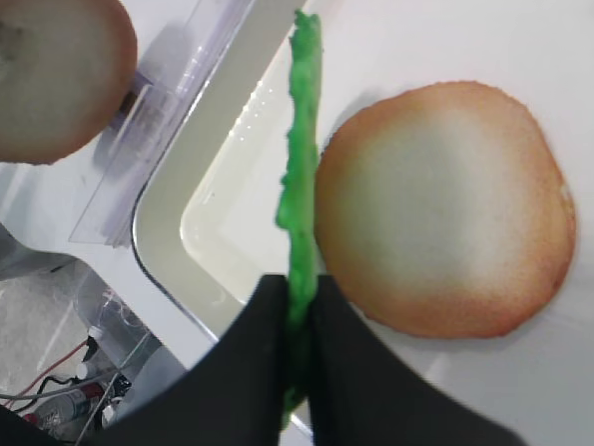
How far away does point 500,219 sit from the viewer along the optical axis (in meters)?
0.17

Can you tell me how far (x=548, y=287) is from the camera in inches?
6.58

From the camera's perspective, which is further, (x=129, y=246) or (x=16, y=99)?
(x=129, y=246)

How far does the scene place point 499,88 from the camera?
192 millimetres

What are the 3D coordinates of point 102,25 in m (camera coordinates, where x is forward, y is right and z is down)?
(0.227, -0.091, -0.092)

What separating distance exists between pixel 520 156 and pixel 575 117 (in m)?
0.03

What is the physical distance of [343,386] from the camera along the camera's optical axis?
0.235 feet

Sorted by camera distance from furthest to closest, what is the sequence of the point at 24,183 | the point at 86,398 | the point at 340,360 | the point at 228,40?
the point at 86,398 → the point at 24,183 → the point at 228,40 → the point at 340,360

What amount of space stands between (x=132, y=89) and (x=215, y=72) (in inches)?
2.53

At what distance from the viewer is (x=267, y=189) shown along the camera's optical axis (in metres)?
0.23

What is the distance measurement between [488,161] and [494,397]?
0.09 m

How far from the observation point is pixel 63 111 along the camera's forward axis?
0.23 meters

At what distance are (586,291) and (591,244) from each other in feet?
0.06

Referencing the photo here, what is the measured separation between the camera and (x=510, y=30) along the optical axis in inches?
7.52

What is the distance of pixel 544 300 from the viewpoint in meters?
0.17

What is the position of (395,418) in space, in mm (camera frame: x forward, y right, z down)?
(62, 12, 24)

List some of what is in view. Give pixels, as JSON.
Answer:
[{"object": "narrow clear plastic rack", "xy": [154, 121]}]

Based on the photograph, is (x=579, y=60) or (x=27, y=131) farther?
(x=27, y=131)
